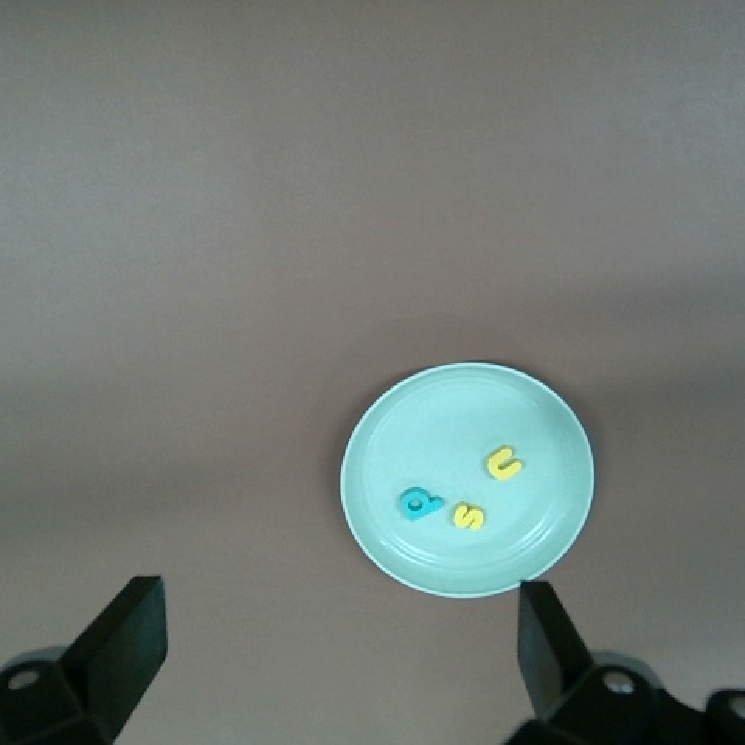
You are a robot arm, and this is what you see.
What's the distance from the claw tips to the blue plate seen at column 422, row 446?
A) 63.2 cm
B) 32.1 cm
B
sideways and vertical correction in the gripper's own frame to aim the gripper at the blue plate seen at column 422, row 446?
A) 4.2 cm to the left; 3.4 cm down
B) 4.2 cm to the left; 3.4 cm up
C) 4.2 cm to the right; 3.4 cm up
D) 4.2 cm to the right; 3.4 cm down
D
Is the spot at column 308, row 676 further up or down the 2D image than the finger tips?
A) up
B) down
B
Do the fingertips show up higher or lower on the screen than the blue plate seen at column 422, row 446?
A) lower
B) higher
A
